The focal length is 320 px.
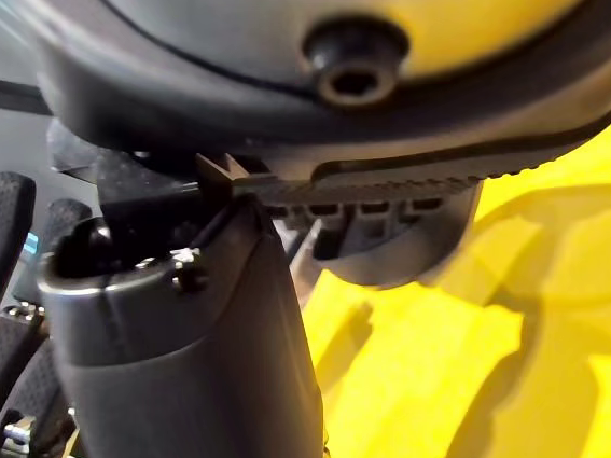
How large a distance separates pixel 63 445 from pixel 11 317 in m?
0.057

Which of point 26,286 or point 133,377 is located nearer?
point 133,377

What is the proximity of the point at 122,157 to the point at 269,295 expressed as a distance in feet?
0.139

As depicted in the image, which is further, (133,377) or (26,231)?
(26,231)

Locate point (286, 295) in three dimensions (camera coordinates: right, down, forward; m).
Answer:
(-0.005, 0.016, 0.077)

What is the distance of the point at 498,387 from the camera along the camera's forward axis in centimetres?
13.1

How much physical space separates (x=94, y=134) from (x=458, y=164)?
0.251ft

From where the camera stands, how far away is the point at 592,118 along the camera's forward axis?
0.064m

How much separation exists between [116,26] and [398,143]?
53 millimetres

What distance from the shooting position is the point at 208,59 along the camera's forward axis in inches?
2.33

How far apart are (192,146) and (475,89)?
0.179 ft

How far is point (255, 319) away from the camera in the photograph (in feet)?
0.211

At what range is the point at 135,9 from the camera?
2.17 inches

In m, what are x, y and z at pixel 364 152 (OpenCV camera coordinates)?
(0.012, -0.016, 0.067)

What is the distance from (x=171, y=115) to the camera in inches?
2.51

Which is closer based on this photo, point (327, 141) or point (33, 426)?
point (327, 141)

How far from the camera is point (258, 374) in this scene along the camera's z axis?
6.3 cm

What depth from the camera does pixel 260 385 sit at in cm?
6.3

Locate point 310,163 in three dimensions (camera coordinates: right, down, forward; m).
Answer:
(0.001, -0.014, 0.072)

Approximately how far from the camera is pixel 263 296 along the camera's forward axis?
6.8 cm
